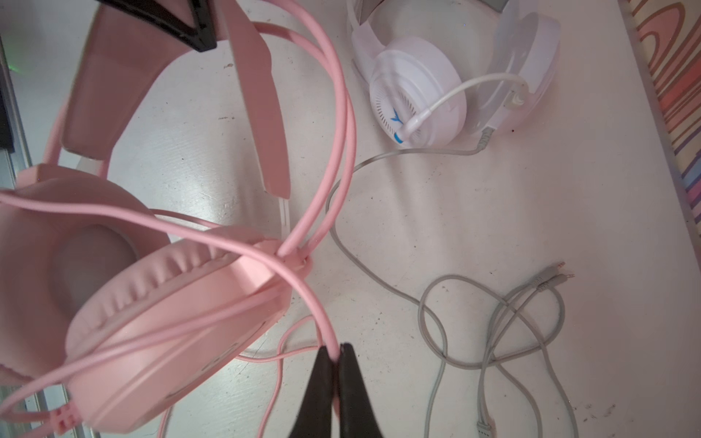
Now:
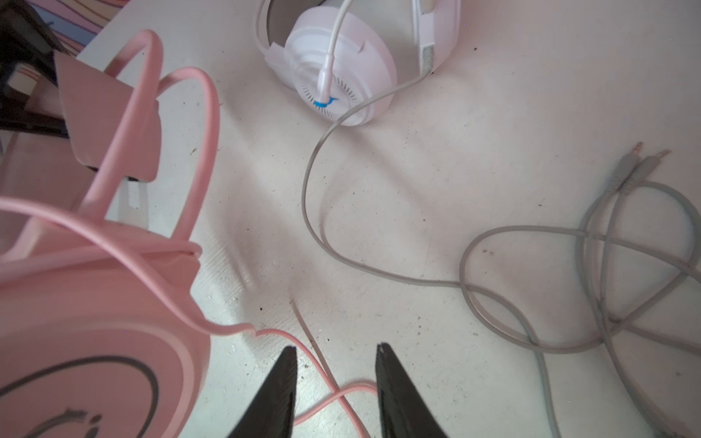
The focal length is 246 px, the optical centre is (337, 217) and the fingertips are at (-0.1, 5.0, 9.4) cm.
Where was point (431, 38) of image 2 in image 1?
[497, 125]
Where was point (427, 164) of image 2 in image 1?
[436, 204]
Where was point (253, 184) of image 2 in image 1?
[284, 139]
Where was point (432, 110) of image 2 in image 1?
[459, 163]
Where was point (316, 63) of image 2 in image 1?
[409, 96]
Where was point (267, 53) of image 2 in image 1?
[356, 29]
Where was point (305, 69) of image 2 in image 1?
[394, 88]
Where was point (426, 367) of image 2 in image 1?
[371, 345]
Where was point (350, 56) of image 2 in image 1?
[439, 111]
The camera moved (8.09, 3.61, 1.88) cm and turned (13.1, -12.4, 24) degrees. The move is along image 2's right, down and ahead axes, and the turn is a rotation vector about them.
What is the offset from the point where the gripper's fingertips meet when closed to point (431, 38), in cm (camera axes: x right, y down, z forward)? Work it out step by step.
In image 1: (497, 125)
Lens distortion: small
Corrected for the turn = (497, 125) rotated by (-13.1, 12.4, -24) degrees = (517, 104)
Shift in x = 517 - 431 = 86 px
Pixels from centre = 517 - 337 = 180 px
Depth = (focal length × move right - pixels from centre × move ahead) / shift = (246 × 8.09 - 180 × 1.88) / 86 = (1990.14 - 338.4) / 86 = 1651.74 / 86 = 19.2 cm
Right of the camera ≈ 7.4 cm
Down from the camera ≈ -13.1 cm
Offset = (right, down, depth) - fingertips = (7.4, -13.1, 19.2) - (-0.1, 5.0, 9.4) = (7.5, -18.1, 9.8) cm
Would the fingertips close on that exact spot? no
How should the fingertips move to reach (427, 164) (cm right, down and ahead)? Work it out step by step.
In image 1: (436, 204)
Lens distortion: small
Corrected for the turn = (436, 204) rotated by (-13.1, 12.4, -24) degrees = (499, 205)
Shift in x = 499 - 427 = 72 px
Pixels from centre = 499 - 337 = 162 px
Depth = (focal length × move right - pixels from centre × move ahead) / shift = (246 × 8.09 - 162 × 1.88) / 72 = (1990.14 - 304.56) / 72 = 1685.58 / 72 = 23.4 cm
Right of the camera ≈ 8.6 cm
Down from the camera ≈ -4.8 cm
Offset = (right, down, depth) - fingertips = (8.6, -4.8, 23.4) - (-0.1, 5.0, 9.4) = (8.7, -9.8, 14.0) cm
Would the fingertips close on that exact spot? no
